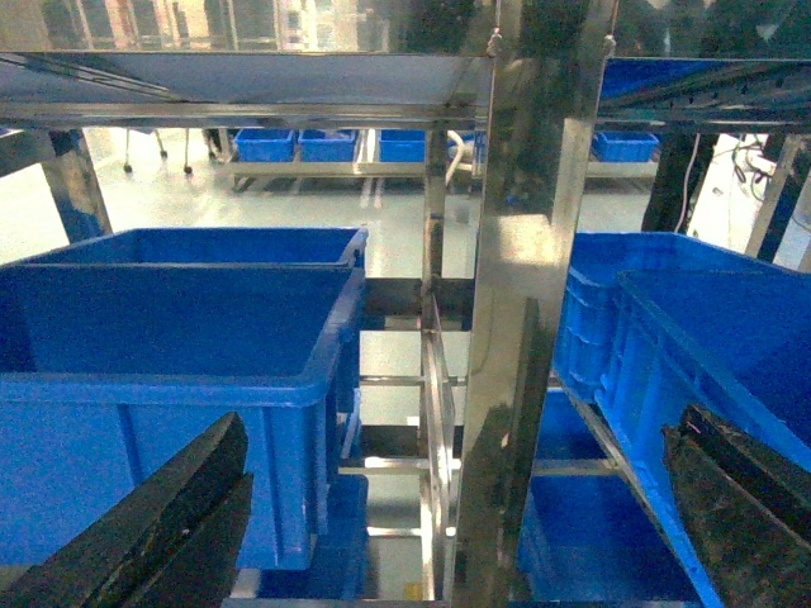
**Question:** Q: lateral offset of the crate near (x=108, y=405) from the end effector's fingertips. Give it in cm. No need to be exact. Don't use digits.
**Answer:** Twenty-one centimetres to the left.

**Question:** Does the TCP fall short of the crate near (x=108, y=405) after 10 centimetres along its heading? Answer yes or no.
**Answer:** Yes.

